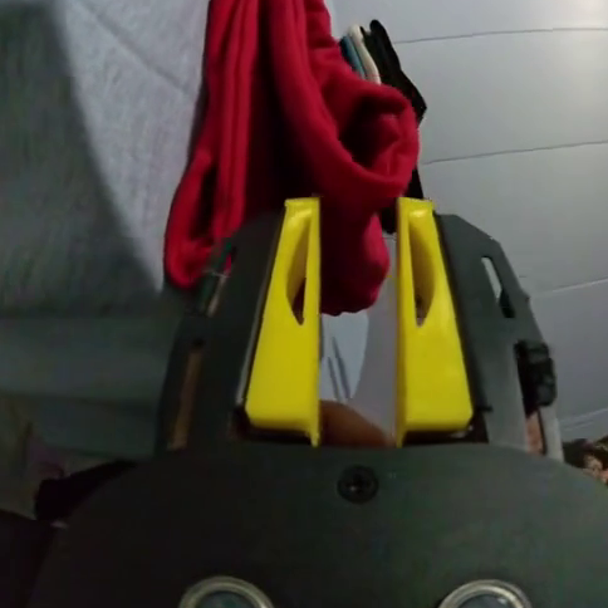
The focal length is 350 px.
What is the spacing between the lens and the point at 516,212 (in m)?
1.240

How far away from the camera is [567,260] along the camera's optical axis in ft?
3.966

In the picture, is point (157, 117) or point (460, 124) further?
point (460, 124)

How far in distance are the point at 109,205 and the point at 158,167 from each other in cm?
4.3

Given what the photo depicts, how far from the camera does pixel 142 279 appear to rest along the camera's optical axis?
0.615 feet

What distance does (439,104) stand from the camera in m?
1.256

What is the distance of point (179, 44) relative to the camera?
190 millimetres

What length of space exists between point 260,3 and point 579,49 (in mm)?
1758

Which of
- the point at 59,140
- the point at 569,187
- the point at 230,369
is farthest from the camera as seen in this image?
the point at 569,187

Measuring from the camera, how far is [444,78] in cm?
122.5

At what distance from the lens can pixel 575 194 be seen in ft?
3.765

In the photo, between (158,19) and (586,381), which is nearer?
(158,19)

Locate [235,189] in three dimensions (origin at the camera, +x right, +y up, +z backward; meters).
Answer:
(-0.041, 0.064, -0.195)

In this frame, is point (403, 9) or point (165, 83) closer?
point (165, 83)

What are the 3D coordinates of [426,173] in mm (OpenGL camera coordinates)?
(502, 523, -1321)

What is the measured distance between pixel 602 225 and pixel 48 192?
1722 millimetres

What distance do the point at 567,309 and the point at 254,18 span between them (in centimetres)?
156.5

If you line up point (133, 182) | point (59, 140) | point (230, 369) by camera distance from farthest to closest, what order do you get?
point (133, 182), point (59, 140), point (230, 369)

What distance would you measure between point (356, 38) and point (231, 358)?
3.879 feet

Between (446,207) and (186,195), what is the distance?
1335 millimetres

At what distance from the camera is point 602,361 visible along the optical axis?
123.2 centimetres

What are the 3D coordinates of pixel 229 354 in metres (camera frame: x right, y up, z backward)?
(-0.017, -0.012, -0.080)

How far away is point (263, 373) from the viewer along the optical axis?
0.076 m
